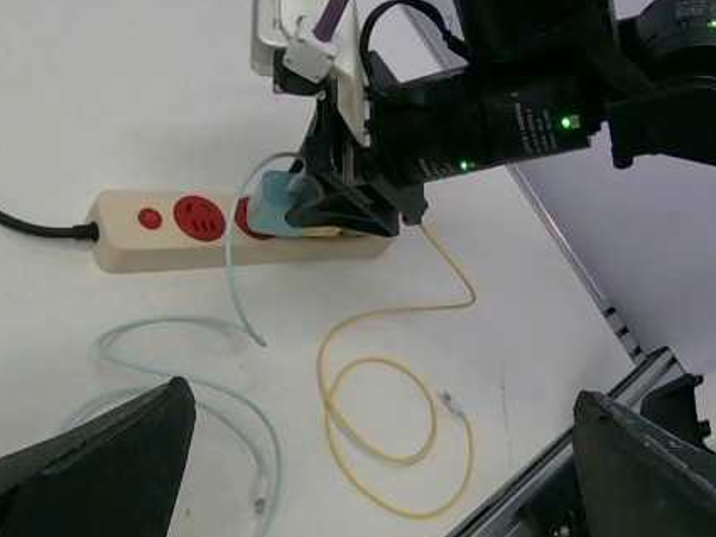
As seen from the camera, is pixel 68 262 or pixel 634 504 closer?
pixel 634 504

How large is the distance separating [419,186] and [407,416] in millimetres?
203

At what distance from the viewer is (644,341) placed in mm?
822

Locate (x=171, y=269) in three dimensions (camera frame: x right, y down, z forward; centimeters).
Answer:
(-12.8, 0.2, 47.1)

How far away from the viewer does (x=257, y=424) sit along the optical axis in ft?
1.458

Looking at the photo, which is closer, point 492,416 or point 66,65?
point 66,65

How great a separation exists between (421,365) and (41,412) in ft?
0.959

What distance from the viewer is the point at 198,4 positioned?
2.097 feet

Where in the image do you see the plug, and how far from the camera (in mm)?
(272, 215), 463 mm

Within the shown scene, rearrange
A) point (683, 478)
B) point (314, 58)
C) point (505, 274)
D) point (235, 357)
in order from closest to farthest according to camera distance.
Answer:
point (683, 478) < point (314, 58) < point (235, 357) < point (505, 274)

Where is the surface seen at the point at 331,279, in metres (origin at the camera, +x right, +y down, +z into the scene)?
(-0.021, 0.010, 0.551)

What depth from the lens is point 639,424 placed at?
112mm

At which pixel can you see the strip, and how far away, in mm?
(141, 235), 439 mm

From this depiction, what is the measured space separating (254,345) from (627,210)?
534 millimetres

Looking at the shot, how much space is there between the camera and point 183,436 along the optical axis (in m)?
0.146

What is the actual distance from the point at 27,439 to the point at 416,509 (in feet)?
0.864

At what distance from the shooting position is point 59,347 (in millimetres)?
401

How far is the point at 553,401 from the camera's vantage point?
63.0cm

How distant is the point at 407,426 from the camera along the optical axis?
51.3 centimetres
